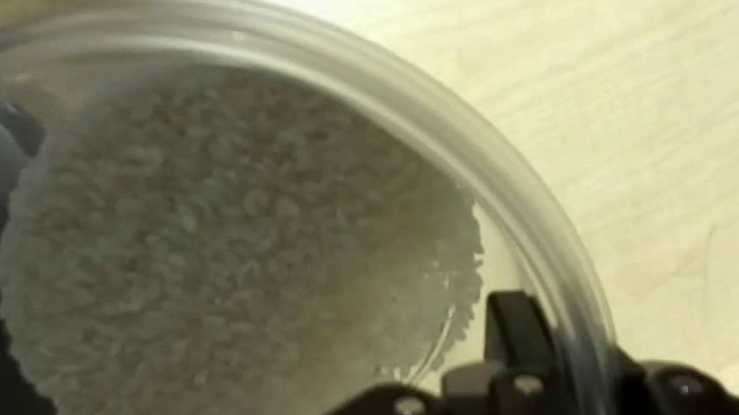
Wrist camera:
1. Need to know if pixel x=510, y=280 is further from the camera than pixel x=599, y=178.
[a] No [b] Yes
a
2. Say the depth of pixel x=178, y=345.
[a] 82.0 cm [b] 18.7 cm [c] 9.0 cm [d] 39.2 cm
b
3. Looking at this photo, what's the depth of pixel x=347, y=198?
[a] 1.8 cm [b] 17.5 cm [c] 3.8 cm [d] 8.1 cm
b
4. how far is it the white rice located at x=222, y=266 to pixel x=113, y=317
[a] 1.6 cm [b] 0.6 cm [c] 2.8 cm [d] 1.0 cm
c
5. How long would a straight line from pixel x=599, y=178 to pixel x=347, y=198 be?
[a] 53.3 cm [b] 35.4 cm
b
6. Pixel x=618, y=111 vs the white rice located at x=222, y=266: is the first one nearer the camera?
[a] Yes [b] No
b
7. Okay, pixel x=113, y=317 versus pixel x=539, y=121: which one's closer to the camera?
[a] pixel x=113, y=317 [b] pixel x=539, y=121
a
